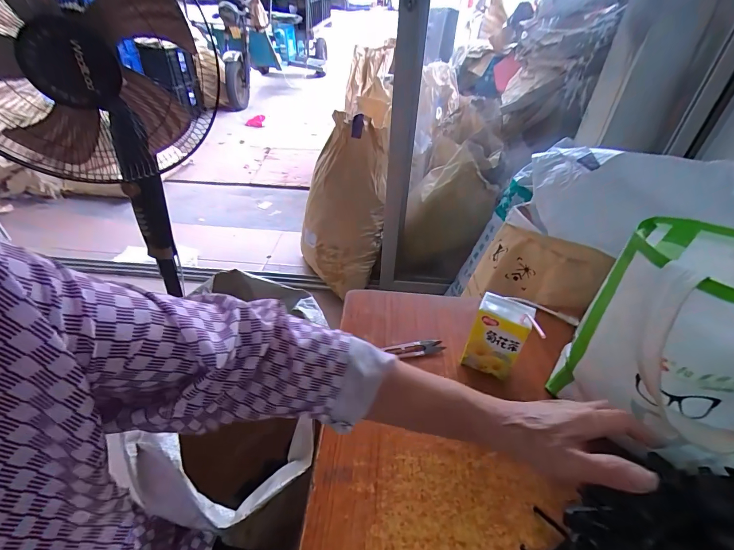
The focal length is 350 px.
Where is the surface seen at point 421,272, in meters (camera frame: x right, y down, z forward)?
(0.240, -0.013, 1.553)

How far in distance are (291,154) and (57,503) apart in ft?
7.92

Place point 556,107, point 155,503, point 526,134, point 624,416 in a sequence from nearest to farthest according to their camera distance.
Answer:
point 624,416
point 155,503
point 556,107
point 526,134

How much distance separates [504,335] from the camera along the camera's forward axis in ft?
1.44

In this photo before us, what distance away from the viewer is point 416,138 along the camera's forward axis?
1.34 metres

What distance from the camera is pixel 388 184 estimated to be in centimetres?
125.4

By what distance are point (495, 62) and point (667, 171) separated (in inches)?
65.80

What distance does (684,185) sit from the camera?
1.994 feet

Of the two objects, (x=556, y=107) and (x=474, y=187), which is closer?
(x=474, y=187)

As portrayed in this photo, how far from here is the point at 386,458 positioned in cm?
39.8

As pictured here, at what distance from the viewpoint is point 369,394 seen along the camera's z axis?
307mm

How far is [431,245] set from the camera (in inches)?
57.85

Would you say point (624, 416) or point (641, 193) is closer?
point (624, 416)

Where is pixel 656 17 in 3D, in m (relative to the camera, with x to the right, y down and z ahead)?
(0.803, -0.717, 0.974)

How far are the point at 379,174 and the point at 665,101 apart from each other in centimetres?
96.4

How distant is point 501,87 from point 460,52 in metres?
0.46

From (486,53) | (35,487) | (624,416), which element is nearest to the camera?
(35,487)

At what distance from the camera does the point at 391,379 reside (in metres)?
0.31

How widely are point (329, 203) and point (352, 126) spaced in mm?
276

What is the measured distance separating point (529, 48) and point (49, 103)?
1.61 metres

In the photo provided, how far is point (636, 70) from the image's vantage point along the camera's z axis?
1.08m

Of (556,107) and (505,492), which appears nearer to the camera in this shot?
(505,492)

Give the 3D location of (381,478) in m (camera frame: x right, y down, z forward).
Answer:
(0.016, 0.222, 0.382)
